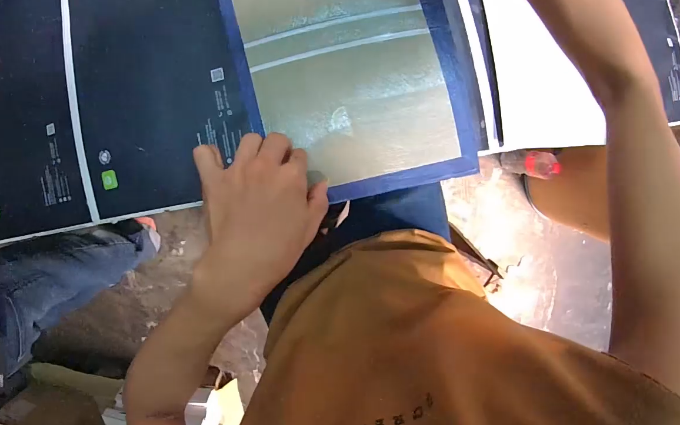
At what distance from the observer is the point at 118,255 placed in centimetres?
90.9

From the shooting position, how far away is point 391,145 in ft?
1.090

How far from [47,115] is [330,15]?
1.481 feet

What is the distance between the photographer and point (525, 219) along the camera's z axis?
135.6cm

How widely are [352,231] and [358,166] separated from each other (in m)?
0.194

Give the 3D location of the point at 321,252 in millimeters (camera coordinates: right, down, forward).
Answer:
(-26, 56, 509)

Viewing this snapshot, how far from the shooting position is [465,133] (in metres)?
0.337

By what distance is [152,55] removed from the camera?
15.74 inches

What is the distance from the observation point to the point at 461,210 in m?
1.314

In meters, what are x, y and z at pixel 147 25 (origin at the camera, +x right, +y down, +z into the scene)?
(-0.254, -0.257, 0.391)

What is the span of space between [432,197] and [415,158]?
214 millimetres

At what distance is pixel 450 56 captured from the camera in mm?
327

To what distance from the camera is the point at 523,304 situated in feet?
4.875

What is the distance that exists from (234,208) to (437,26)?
264 millimetres

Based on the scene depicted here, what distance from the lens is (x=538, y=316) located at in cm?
152.9

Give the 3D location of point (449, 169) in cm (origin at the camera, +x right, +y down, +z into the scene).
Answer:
(11.0, -4.1, 34.6)
